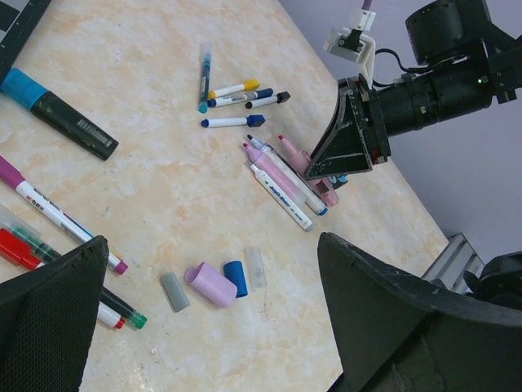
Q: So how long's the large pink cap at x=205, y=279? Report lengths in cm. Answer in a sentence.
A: The object referred to as the large pink cap at x=205, y=279 is roughly 4.6 centimetres long.
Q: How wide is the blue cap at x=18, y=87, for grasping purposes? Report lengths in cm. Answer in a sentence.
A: To fit around the blue cap at x=18, y=87, the fingers should spread 3.0 centimetres.
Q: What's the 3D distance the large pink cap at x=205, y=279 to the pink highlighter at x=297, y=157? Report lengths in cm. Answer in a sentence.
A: The Euclidean distance from the large pink cap at x=205, y=279 to the pink highlighter at x=297, y=157 measures 24.6 centimetres.
